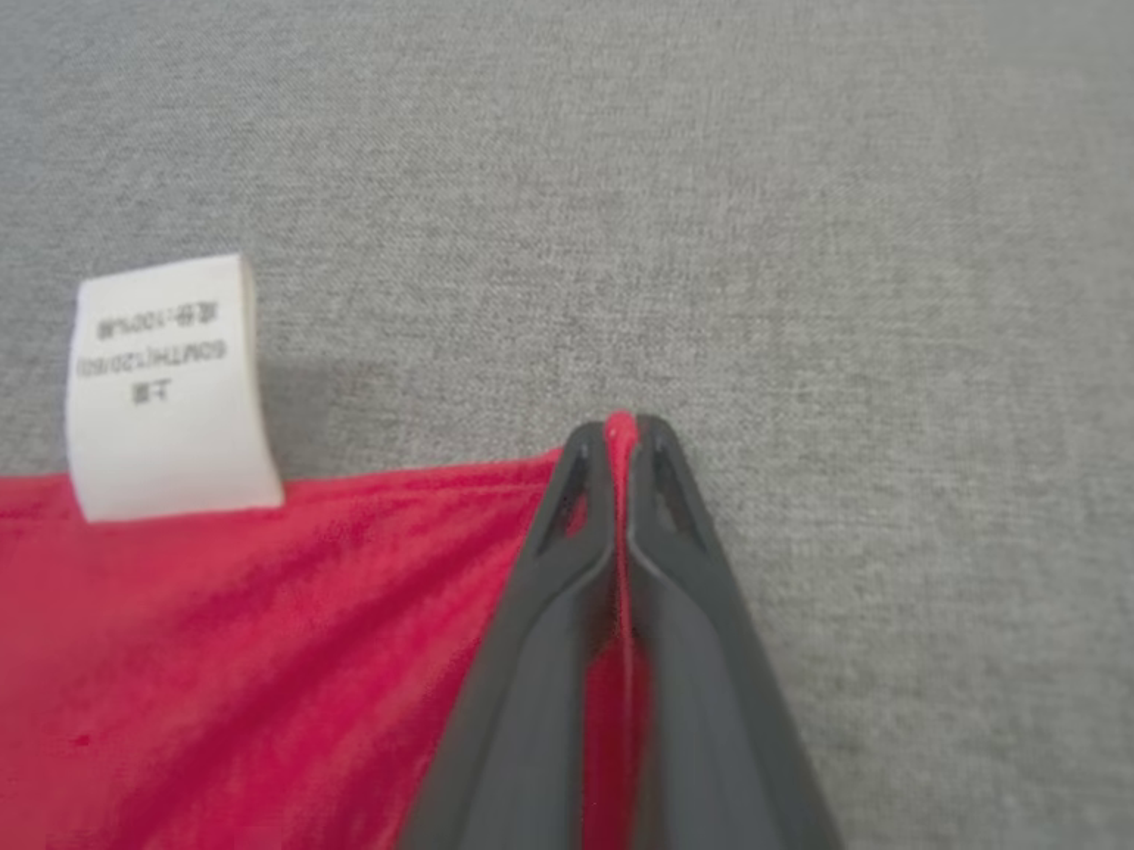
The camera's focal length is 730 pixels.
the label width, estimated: 2.2 cm
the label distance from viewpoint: 8.7 cm
